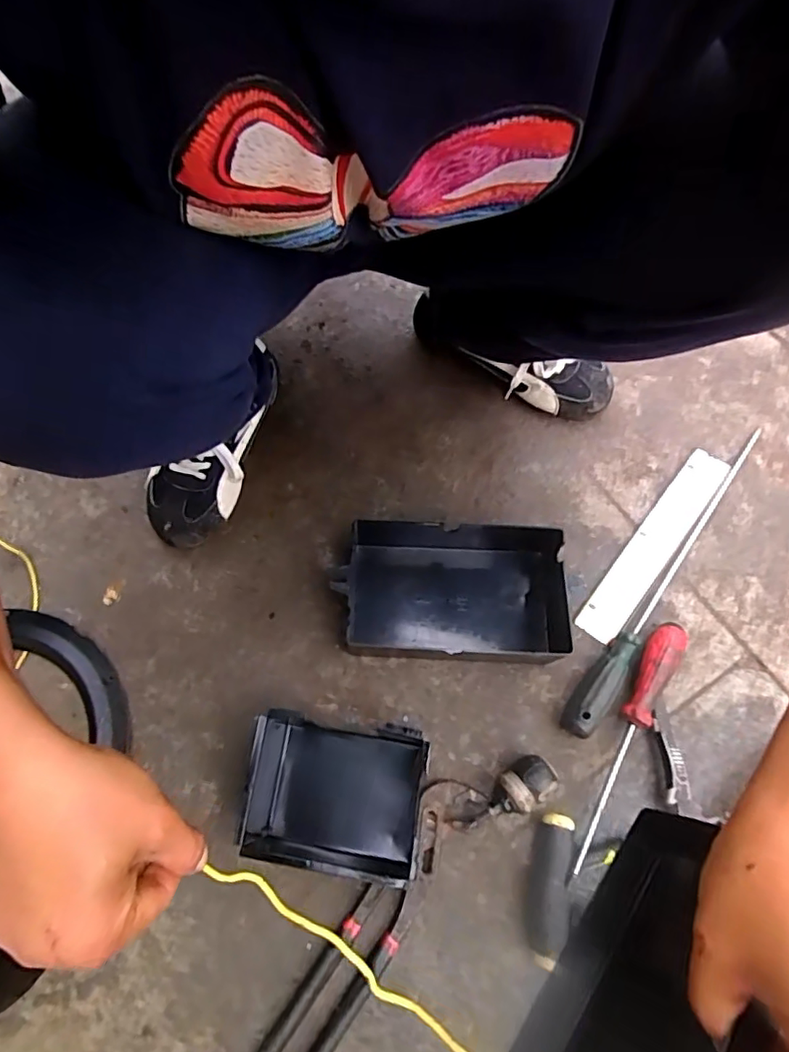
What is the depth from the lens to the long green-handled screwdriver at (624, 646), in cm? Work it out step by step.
Edges: (759, 439), (560, 727)
True size across the view ≈ 35.4 cm
Size in the image = sqrt((759 - 560)^2 + (727 - 439)^2) = 350 px
Focal length ≈ 560 px
Depth = focal length * true size / size in the image = 560 * 35.4 / 350 = 56.6 cm
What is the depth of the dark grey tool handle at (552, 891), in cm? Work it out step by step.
Edges: (551, 812), (544, 968)
True size across the view ≈ 13.6 cm
Size in the image = sqrt((551 - 544)^2 + (968 - 812)^2) = 156 px
Depth = focal length * true size / size in the image = 560 * 13.6 / 156 = 48.8 cm
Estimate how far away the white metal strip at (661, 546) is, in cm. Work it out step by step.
Edges: (714, 456), (589, 637)
True size across the view ≈ 23.0 cm
Size in the image = sqrt((714 - 589)^2 + (637 - 456)^2) = 220 px
Depth = focal length * true size / size in the image = 560 * 23.0 / 220 = 58.5 cm
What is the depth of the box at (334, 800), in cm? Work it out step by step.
Edges: (245, 787), (418, 813)
True size across the view ≈ 15.2 cm
Size in the image = sqrt((418 - 245)^2 + (813 - 787)^2) = 175 px
Depth = focal length * true size / size in the image = 560 * 15.2 / 175 = 48.6 cm
